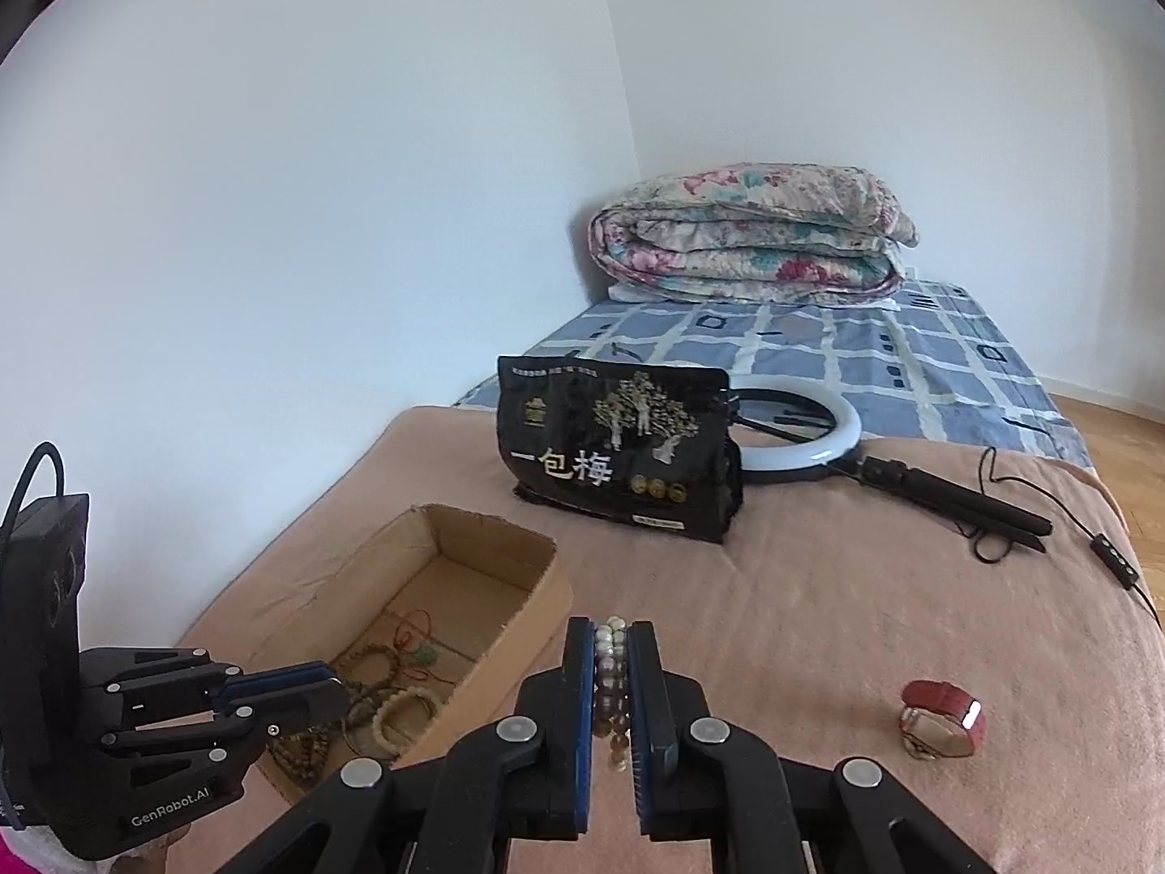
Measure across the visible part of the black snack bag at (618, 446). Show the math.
Actual span ~ 14.4 cm
Edge pixels: (613, 520), (625, 363)
Span in pixels = sqrt((625 - 613)**2 + (520 - 363)**2) = 157 px
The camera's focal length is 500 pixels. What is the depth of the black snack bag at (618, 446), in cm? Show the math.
Depth = focal length * actual span / span in pixels = 500 * 14.4 / 157 = 45.9 cm
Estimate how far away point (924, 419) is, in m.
0.553
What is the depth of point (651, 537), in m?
0.449
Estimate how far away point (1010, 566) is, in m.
0.329
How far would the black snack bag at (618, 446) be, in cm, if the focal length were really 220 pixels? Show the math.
Depth = focal length * actual span / span in pixels = 220 * 14.4 / 157 = 20.2 cm
